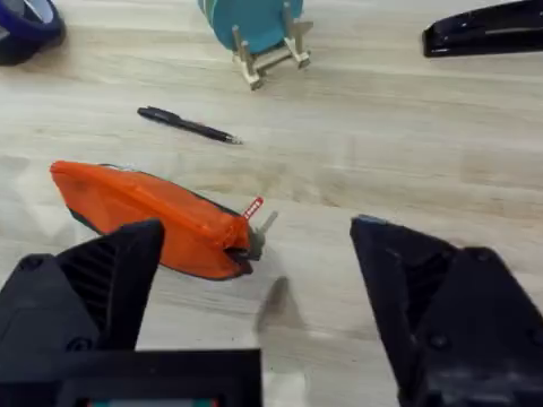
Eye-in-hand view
### Find the real distance, not the image one, between the surface at [17, 112] and the surface at [320, 337]. (in meters) Round it.
0.49m

### Is the surface at [514, 23] in excess of 0.7m from the lens? Reply YES or NO.
NO

### How far off is the surface at [248, 42] from whoever took this picture (meters)? Round it.
0.50m

### For this image, is the camera closer to the surface at [151, 216] or not, when compared with the surface at [17, 112]? Reply YES or NO.
YES

### what depth is the surface at [336, 240] at
(in meters) Round it.
0.46m

### Can you tell how far the surface at [320, 337] is from the camera (meters)? Round it.
0.43m

### Work out how far the surface at [487, 104] is from the surface at [514, 23]. (in meters) Round it.
0.09m

### The surface at [487, 104] — depth (meters)? Round it.
0.49m

